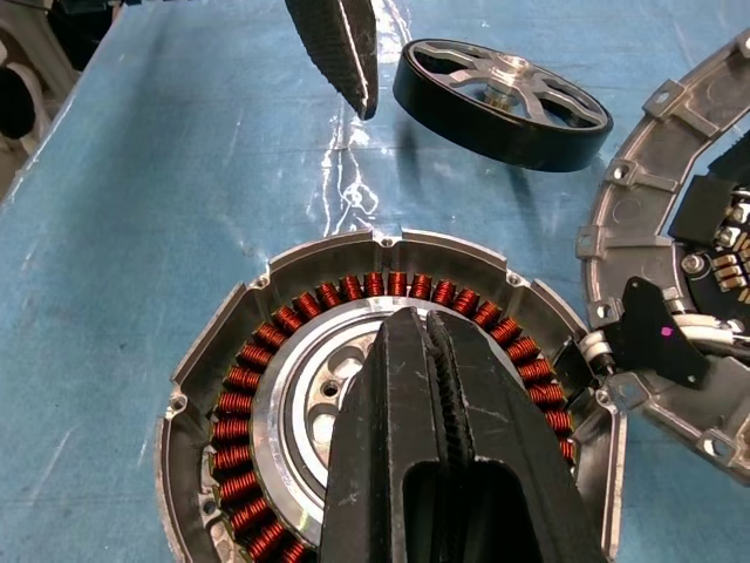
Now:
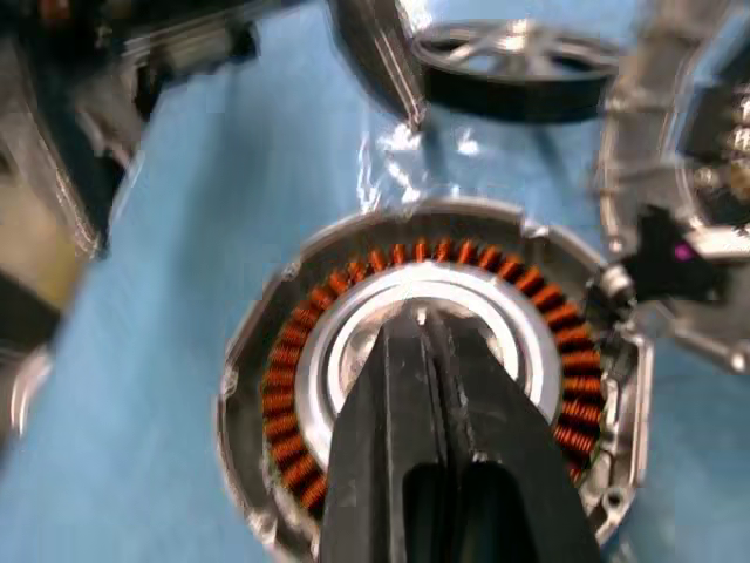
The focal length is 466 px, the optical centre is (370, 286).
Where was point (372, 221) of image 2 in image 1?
[352, 241]
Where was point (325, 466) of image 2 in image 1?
[282, 512]
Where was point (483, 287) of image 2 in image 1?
hidden
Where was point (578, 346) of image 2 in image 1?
[550, 406]
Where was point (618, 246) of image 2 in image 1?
[602, 313]
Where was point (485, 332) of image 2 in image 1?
hidden
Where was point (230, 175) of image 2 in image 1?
[182, 155]
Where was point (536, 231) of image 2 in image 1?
[519, 281]
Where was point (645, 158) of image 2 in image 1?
[638, 233]
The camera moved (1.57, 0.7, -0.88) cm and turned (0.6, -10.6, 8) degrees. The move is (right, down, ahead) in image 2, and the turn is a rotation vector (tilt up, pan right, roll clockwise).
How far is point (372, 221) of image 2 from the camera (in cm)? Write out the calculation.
Match in image 1: (352, 241)
Lens distortion: small
With the camera's turn undone = (352, 241) rotated by (-0.6, 10.6, -8) degrees = (433, 242)
Disparity in x = 433 - 372 = 61 px
Pixels from centre = 433 - 370 = 63 px
Depth = (focal length · move right - pixels from centre · move ahead) / disparity = (466 · 1.57 - 63 · (-0.88)) / 61 = (731.62 - (-55.44)) / 61 = 787.06 / 61 = 12.9 cm
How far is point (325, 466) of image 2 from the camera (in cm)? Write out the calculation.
Match in image 1: (282, 512)
Lens distortion: small
With the camera's turn undone = (282, 512) rotated by (-0.6, 10.6, -8) degrees = (401, 519)
Disparity in x = 401 - 325 = 76 px
Pixels from centre = 401 - 370 = 31 px
Depth = (focal length · move right - pixels from centre · move ahead) / disparity = (466 · 1.57 - 31 · (-0.88)) / 76 = (731.62 - (-27.28)) / 76 = 758.9 / 76 = 10.0 cm
